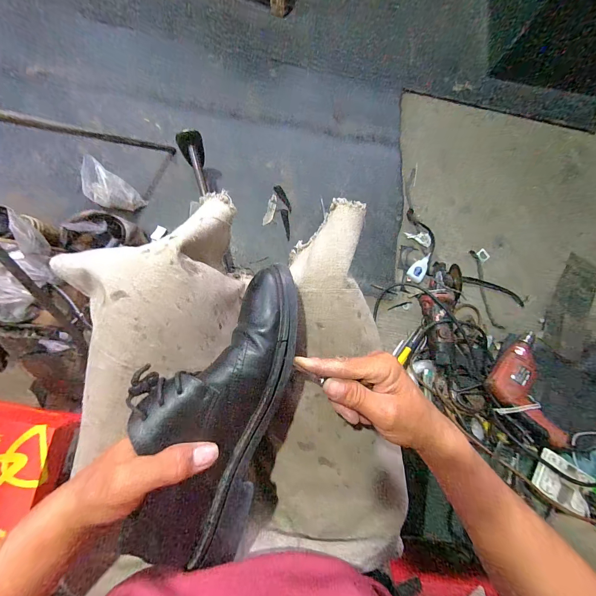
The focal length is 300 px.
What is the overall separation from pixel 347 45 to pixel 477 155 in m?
0.455

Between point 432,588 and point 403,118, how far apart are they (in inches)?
43.48

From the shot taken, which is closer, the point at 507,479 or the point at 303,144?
the point at 507,479

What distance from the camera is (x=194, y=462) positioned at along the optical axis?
0.222 metres

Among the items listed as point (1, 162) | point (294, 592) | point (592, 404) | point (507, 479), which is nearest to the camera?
point (294, 592)

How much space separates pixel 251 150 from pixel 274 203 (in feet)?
0.532

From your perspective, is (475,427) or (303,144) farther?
(303,144)

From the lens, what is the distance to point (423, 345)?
0.758m

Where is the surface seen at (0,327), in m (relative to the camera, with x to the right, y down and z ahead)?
(-0.586, 0.058, 0.585)

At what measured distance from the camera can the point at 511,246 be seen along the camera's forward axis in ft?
2.700

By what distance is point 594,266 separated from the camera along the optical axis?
2.712 ft

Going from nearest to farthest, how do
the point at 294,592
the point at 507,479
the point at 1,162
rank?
the point at 294,592 → the point at 507,479 → the point at 1,162

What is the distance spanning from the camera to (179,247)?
308 mm

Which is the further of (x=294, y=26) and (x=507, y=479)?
(x=294, y=26)

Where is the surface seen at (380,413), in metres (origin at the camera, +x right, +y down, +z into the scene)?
(0.071, 0.100, 0.257)

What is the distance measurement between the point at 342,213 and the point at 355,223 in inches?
0.70

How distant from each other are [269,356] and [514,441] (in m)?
0.637

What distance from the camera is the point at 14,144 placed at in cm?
63.5

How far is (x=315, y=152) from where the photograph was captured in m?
0.812

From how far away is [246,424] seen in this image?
0.261 m

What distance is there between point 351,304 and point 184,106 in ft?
2.505

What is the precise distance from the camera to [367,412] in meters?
0.262

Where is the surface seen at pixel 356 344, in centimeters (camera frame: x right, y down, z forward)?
(6.5, 5.2, 33.1)
